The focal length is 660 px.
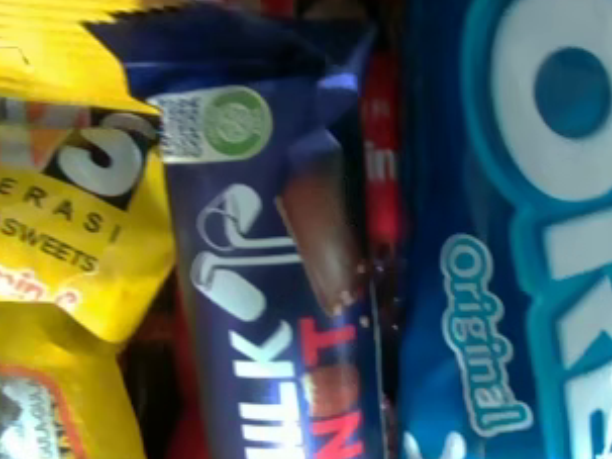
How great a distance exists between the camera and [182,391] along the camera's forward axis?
143 millimetres

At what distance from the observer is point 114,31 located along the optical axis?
0.342ft

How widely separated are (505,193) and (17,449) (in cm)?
9.6

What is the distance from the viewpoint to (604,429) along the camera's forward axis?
0.329 ft

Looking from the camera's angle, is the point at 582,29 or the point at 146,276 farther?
the point at 146,276

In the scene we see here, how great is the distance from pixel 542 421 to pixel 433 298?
25mm

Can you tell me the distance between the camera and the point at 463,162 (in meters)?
0.097

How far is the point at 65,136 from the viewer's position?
11.4cm

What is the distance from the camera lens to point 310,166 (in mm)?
96

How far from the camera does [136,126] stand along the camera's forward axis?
0.381 feet

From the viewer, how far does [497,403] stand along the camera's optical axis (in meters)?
0.101

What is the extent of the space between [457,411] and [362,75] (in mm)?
55

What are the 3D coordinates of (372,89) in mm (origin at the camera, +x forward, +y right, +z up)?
(106, 11, 22)

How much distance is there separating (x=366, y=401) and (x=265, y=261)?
0.030 m

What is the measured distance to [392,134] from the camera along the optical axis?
0.355 ft

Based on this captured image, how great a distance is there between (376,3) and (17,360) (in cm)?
8.4

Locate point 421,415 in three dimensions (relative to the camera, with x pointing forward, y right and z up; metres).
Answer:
(0.109, 0.019, -0.031)

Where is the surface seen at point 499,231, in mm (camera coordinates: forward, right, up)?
(96, 28, 0)

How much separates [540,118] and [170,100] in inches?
2.07
